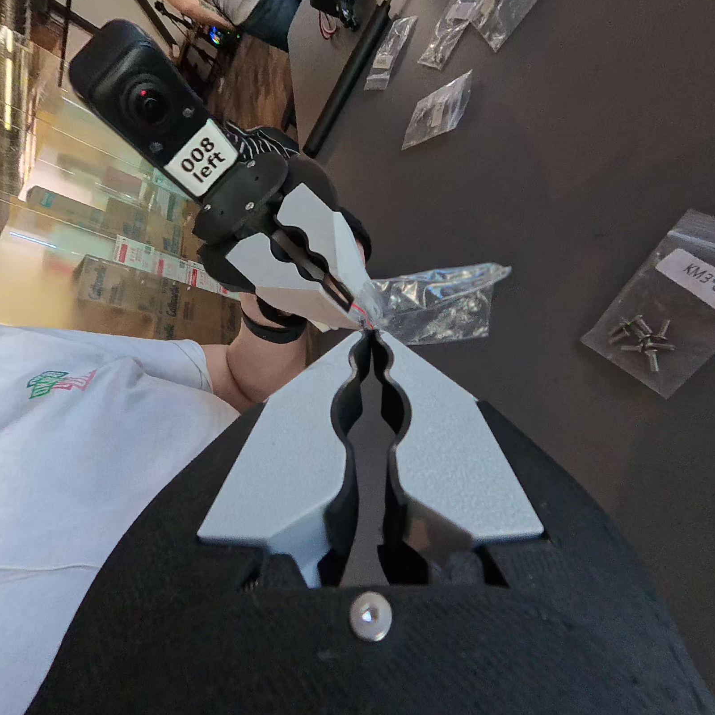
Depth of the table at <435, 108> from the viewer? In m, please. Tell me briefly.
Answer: The table at <435, 108> sits about 0.267m away.
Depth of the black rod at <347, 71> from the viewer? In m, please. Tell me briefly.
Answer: The black rod at <347, 71> sits about 0.386m away.
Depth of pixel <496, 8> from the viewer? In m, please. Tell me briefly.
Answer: Pixel <496, 8> sits about 0.247m away.
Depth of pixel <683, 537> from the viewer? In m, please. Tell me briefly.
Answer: Pixel <683, 537> sits about 0.115m away.
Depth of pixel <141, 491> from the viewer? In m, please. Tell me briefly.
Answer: Pixel <141, 491> sits about 0.242m away.
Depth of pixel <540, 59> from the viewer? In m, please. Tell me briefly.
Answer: Pixel <540, 59> sits about 0.209m away.
